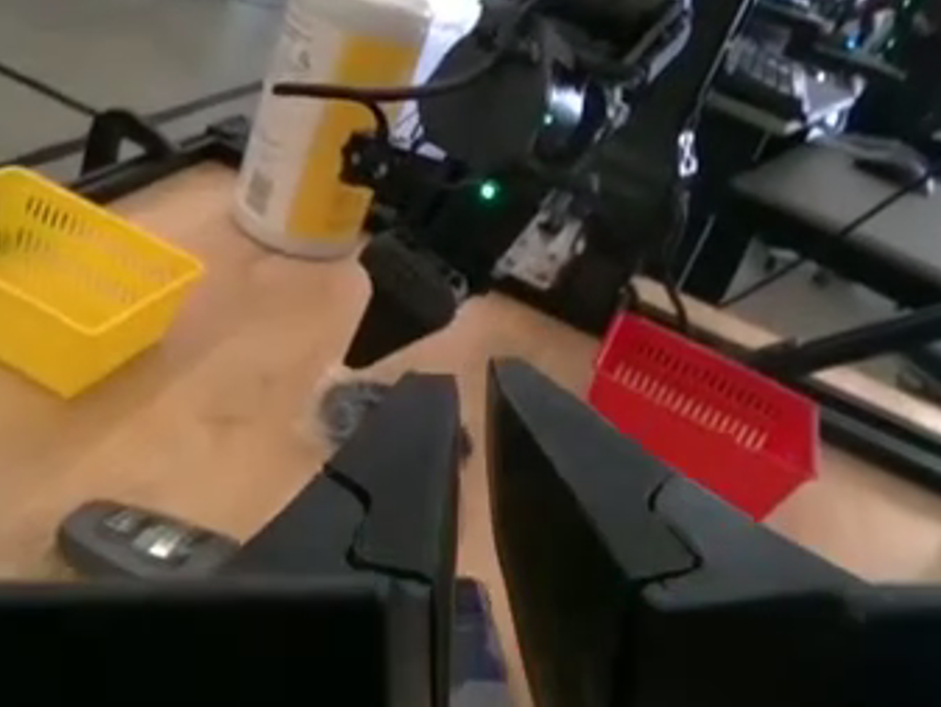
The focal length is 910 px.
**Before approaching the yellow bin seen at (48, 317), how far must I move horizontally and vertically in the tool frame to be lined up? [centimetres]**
left by 18.1 centimetres; down by 14.4 centimetres

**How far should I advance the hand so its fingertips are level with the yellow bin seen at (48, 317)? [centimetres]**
approximately 32.1 centimetres

